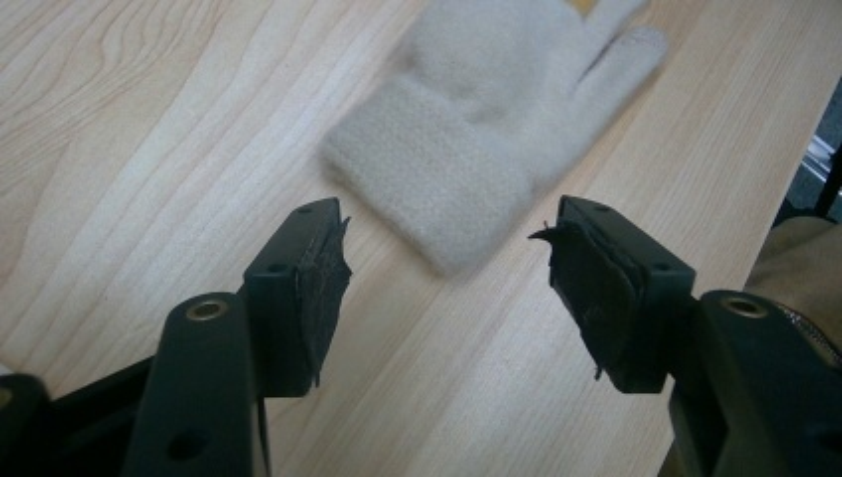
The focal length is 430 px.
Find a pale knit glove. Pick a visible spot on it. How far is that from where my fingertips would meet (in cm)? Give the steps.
Where the fingertips would meet: pixel (460, 263), depth: about 11.2 cm
Pale knit glove: pixel (469, 134), depth: about 16.8 cm
Forward = object depth - fingertip depth = 16.8 - 11.2 = 5.6 cm
Right of the fingertips: about 0.9 cm
Down from the fingertips: about -4.7 cm
Straight-line distance = sqrt(forward^2 + right^2 + down^2) = sqrt(5.6^2 + 0.9^2 + (-4.7)^2) = 7.4 cm
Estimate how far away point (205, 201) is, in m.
0.163
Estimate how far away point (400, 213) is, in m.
0.158
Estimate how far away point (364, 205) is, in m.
0.171
